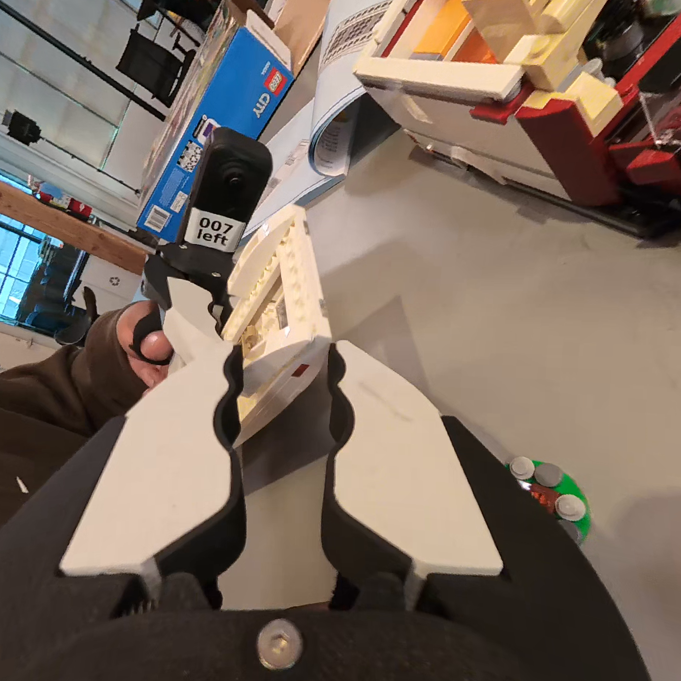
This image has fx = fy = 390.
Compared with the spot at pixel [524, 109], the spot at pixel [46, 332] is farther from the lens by 3675 mm.
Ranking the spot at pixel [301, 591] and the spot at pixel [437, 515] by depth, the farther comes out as the spot at pixel [301, 591].
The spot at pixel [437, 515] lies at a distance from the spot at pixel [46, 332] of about 4898 mm.
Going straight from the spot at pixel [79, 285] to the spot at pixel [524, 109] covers 4218 mm.
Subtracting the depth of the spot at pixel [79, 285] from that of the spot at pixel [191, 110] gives -3002 mm.
